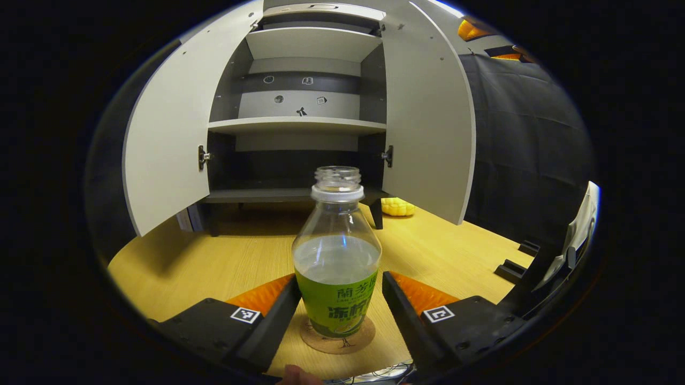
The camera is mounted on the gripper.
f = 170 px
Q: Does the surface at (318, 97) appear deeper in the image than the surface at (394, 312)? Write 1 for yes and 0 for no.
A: 1
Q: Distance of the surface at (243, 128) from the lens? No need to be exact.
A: 363mm
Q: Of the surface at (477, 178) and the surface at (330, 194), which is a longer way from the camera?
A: the surface at (477, 178)
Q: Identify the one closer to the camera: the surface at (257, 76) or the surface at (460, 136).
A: the surface at (460, 136)
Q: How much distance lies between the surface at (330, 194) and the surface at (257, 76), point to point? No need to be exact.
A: 760mm
